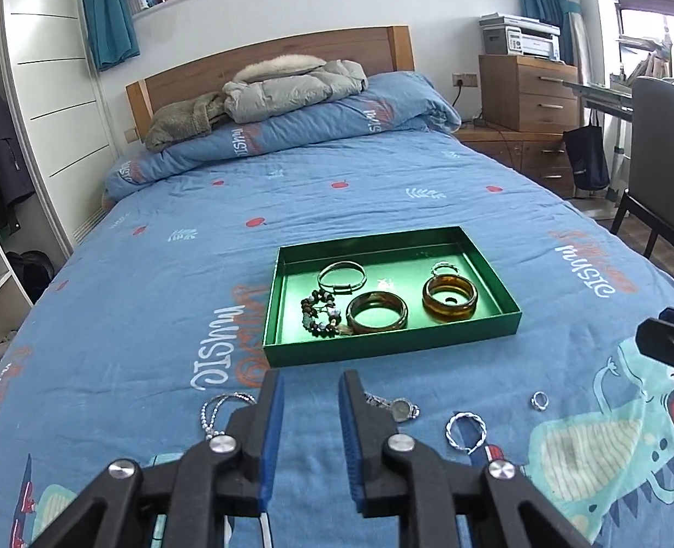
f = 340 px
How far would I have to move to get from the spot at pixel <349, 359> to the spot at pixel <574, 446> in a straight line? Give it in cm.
Roughly 26.5 cm

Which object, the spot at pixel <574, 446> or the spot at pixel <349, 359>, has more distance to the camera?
The spot at pixel <349, 359>

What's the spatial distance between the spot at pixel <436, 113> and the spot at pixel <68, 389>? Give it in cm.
Roughly 153.3 cm

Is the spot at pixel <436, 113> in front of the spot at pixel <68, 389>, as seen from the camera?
Nope

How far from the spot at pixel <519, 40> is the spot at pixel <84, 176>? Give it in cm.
Roughly 240.6 cm

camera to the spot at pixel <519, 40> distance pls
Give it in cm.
Roughly 128.3 cm

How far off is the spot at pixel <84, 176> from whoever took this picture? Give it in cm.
Roughly 130.1 cm

